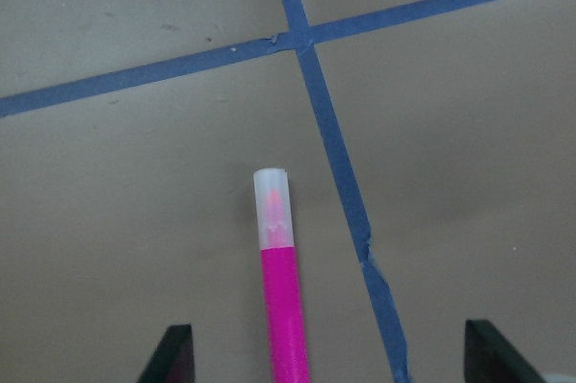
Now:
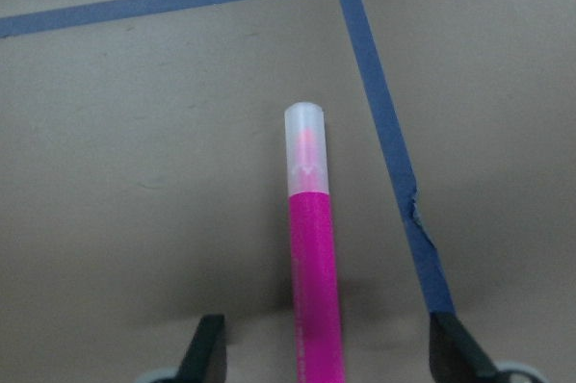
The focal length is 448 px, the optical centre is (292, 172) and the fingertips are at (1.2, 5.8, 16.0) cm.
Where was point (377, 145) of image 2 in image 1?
[336, 196]
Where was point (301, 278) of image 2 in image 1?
[273, 323]
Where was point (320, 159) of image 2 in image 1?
[285, 217]
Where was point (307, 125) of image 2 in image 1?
[273, 187]
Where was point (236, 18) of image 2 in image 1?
[208, 86]
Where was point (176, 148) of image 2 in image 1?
[161, 210]
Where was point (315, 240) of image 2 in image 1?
[283, 288]
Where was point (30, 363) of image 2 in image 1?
out of view
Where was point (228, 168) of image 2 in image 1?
[207, 225]
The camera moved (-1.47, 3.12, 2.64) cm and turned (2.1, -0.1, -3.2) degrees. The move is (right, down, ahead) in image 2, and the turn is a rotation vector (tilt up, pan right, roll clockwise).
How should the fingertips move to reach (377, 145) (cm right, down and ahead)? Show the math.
Match in image 1: (336, 196)
Lens distortion: small
Without the rotation = (336, 196) rotated by (-2.1, 0.1, 3.2) degrees = (335, 215)
Shift in y = 215 - 145 = 70 px
Pixels from centre = 215 - 172 = 43 px
Depth = (focal length · move down - pixels from centre · move ahead) / shift = (448 · 3.12 - 43 · 2.64) / 70 = (1397.76 - 113.52) / 70 = 1284.24 / 70 = 18.3 cm
Right of the camera = (x - centre x) · depth / focal length = (377 - 292) · 18.3 / 448 = 3.5 cm
Down from the camera = (y - centre y) · depth / focal length = (145 - 172) · 18.3 / 448 = -1.1 cm
Offset = (right, down, depth) - fingertips = (3.5, -1.1, 18.3) - (1.2, 5.8, 16.0) = (2.3, -6.9, 2.3) cm
If I closed now, would that point be between the fingertips? no
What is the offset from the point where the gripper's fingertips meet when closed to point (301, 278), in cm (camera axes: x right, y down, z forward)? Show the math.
Match in image 1: (273, 323)
Lens distortion: small
Without the rotation = (273, 323) rotated by (-2.1, 0.1, 3.2) degrees = (265, 340)
Shift in y = 340 - 278 = 62 px
Pixels from centre = 340 - 172 = 168 px
Depth = (focal length · move down - pixels from centre · move ahead) / shift = (448 · 3.12 - 168 · 2.64) / 62 = (1397.76 - 443.52) / 62 = 954.24 / 62 = 15.4 cm
Right of the camera = (x - centre x) · depth / focal length = (301 - 292) · 15.4 / 448 = 0.3 cm
Down from the camera = (y - centre y) · depth / focal length = (278 - 172) · 15.4 / 448 = 3.6 cm
Offset = (right, down, depth) - fingertips = (0.3, 3.6, 15.4) - (1.2, 5.8, 16.0) = (-0.9, -2.2, -0.6) cm
If I closed now, would that point be between the fingertips? no
